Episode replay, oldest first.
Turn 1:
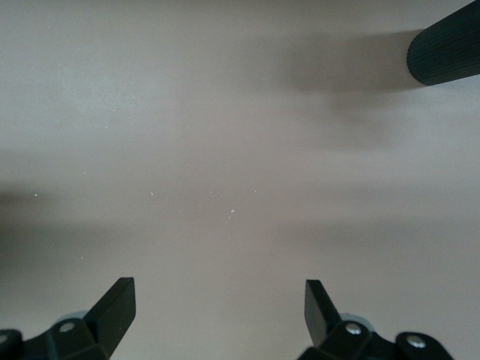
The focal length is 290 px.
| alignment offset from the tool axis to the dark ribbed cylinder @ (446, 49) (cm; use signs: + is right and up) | [29.4, 21.2] |
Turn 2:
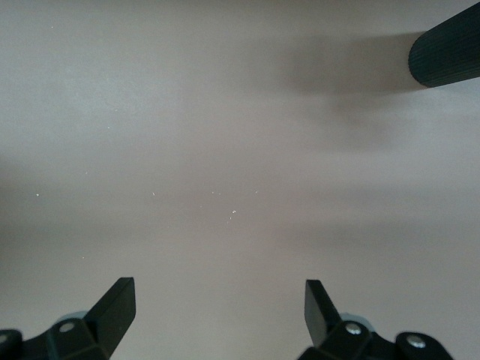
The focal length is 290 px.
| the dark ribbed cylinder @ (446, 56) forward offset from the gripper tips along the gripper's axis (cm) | 26.2 |
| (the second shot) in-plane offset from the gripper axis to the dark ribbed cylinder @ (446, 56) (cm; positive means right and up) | [30.0, 20.5] |
